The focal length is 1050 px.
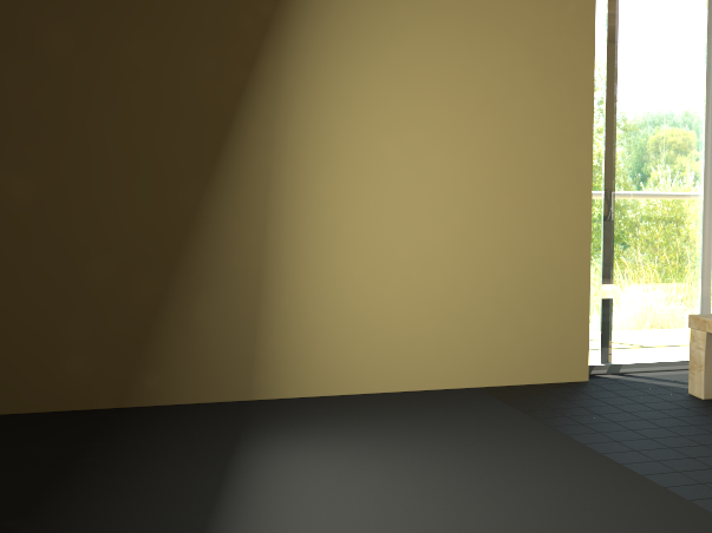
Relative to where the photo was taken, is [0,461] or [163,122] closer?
[0,461]

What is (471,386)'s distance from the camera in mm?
5320

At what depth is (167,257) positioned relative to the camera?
16.0 feet

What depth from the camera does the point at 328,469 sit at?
3.85 meters

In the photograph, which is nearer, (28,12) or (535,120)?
(28,12)

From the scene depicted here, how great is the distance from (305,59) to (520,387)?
1963 mm

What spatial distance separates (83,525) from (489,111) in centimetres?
290

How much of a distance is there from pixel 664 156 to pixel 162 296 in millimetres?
2808

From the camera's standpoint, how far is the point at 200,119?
4871 mm

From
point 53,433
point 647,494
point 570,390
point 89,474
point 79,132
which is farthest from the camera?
point 570,390

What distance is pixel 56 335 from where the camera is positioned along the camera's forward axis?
4796 mm

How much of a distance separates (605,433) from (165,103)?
2437mm

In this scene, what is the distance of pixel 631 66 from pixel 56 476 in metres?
3.60

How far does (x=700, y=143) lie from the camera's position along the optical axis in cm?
574

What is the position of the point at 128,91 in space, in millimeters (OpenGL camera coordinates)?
(-1018, 789, -4783)

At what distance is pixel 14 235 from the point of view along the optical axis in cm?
472

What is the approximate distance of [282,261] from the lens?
5023 mm

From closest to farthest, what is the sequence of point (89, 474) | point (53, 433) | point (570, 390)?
1. point (89, 474)
2. point (53, 433)
3. point (570, 390)

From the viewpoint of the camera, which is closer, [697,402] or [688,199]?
[697,402]

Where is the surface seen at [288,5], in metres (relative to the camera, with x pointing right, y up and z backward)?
(-0.32, 1.23, -4.92)

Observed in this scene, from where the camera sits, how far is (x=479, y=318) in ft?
17.4

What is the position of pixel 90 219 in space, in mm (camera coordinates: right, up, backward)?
(-1178, 211, -4791)

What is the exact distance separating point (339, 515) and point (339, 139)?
7.23 feet
